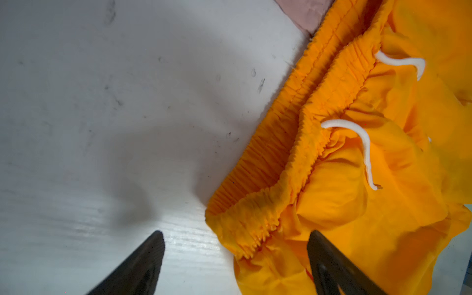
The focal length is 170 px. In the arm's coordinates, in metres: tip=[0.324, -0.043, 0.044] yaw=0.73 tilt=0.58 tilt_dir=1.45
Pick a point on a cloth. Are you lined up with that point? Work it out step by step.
Cloth: at (295, 187)
Where the gripper would land: (221, 223)
Offset right in the picture ≈ 0.060 m
Offset up in the picture ≈ 0.015 m
Picture right, in the arm's axes = (cos(yaw), sin(yaw)) = (cos(0.73), sin(0.73)) = (0.745, 0.667)
Picture up, in the arm's axes = (-sin(yaw), cos(yaw)) = (-0.667, 0.745)
Move = offset right × picture right + offset up × picture up = 0.060 × (0.745, 0.667) + 0.015 × (-0.667, 0.745) = (0.035, 0.051) m
Target = tip + move = (0.324, -0.043) + (0.035, 0.051) = (0.359, 0.008) m
Length of the move = √(0.035² + 0.051²) = 0.062 m
Lined up (within 0.02 m)? 0.062 ≥ 0.02, so no
